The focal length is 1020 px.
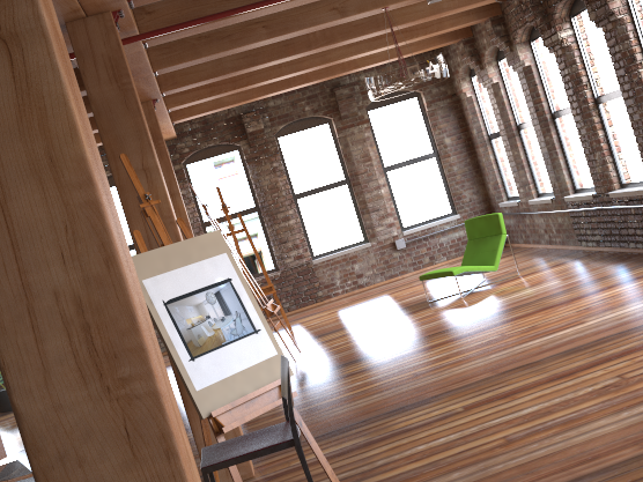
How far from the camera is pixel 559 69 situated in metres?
11.6

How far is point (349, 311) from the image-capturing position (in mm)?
13806

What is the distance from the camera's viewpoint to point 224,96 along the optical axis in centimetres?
1383

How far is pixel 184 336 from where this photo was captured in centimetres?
556

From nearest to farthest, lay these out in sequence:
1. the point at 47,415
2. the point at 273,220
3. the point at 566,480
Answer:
the point at 47,415
the point at 566,480
the point at 273,220

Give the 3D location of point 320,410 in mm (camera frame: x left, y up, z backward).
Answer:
(1, -1306, -7956)

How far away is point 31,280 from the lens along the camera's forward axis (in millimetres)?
2116

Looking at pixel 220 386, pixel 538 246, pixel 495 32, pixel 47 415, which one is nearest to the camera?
pixel 47 415

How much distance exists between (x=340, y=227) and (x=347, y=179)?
0.75 m

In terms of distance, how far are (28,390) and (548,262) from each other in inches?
425

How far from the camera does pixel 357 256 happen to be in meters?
16.0

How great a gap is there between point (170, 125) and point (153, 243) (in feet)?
24.3

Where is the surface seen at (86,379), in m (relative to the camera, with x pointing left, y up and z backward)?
(0.48, -0.28, -2.13)

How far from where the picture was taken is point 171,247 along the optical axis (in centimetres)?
577

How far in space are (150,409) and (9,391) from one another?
0.28m

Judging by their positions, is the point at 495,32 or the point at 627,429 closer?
the point at 627,429

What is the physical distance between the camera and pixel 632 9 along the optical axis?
969 cm

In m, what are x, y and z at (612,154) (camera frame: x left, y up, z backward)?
(-3.23, 0.96, -11.22)

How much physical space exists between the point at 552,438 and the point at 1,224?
3911mm

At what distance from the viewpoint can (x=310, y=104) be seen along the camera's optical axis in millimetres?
15827

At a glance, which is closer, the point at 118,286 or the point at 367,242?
the point at 118,286

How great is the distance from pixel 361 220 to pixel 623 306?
812 cm

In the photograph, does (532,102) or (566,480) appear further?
(532,102)
